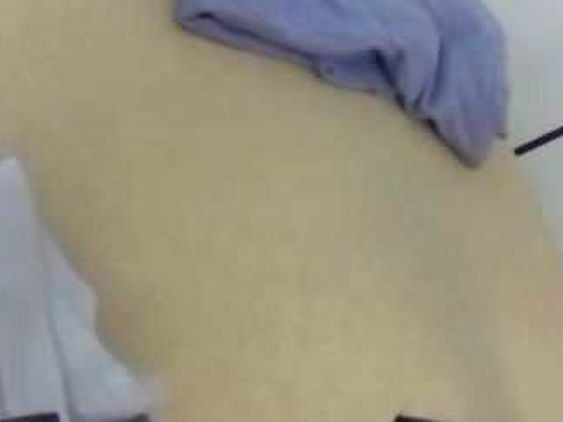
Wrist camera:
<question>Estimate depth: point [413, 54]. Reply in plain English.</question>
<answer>I'd say 41.8 centimetres.</answer>
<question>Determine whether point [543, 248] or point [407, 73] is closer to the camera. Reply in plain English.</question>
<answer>Point [407, 73], by the look of it.</answer>
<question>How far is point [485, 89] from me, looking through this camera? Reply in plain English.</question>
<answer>I'd say 47.3 centimetres.</answer>
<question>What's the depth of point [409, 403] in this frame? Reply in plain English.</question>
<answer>Estimated at 34.5 centimetres.</answer>
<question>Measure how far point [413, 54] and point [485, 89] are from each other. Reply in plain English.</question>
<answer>It's about 9.3 centimetres.</answer>
